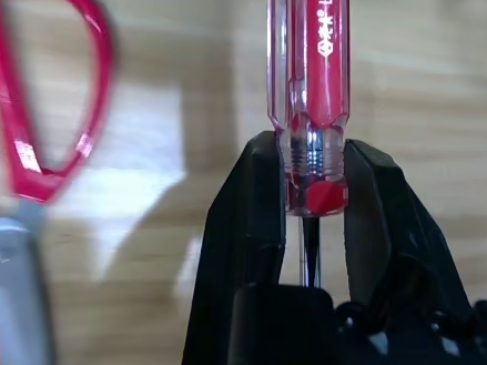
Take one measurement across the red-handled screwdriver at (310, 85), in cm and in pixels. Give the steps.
Actual size ≈ 2.1 cm
Endpoints: (267, 85), (348, 85)
Apparent size = 348 - 267 = 81 px
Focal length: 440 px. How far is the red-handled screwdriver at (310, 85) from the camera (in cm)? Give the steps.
Distance from the camera = focal length · actual size / apparent size = 440 · 2.1 / 81 = 11.4 cm
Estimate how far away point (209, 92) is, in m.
0.19
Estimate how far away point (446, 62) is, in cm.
24.1
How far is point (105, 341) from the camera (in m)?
0.15
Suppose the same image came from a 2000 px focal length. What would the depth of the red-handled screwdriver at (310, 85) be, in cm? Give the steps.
Distance from the camera = focal length · actual size / apparent size = 2000 · 2.1 / 81 = 51.9 cm
